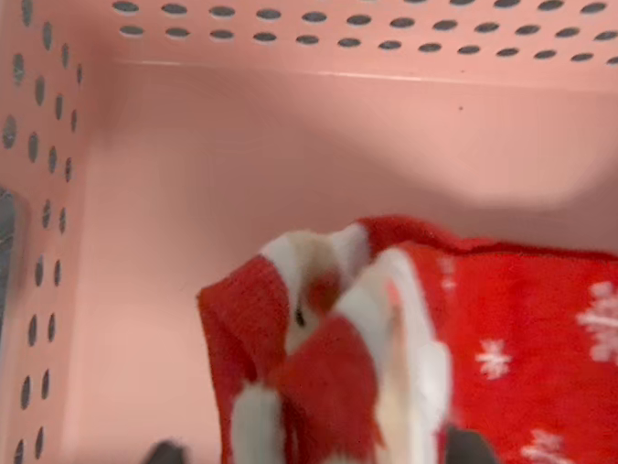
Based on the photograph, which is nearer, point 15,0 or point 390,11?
point 15,0

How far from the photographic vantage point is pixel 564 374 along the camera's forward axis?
0.216 metres

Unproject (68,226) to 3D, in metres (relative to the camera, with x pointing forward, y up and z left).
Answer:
(0.190, 0.003, 0.074)

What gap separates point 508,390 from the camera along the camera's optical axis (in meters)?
0.214

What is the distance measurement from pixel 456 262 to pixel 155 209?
0.104 meters

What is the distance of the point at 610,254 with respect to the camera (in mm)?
232

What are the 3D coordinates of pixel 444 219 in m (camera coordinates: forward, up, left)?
(0.231, 0.006, -0.051)

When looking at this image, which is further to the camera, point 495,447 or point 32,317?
point 495,447

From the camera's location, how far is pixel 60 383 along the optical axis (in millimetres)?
195

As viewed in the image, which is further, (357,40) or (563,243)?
(563,243)

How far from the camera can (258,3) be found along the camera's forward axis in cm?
17.9

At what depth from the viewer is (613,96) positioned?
24.4 centimetres

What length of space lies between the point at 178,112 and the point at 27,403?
98 mm

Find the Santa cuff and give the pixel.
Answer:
(327, 439)

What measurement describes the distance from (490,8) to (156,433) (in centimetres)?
16.6

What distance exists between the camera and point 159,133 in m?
0.215

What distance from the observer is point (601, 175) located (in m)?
0.242

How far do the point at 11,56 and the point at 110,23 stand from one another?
50mm
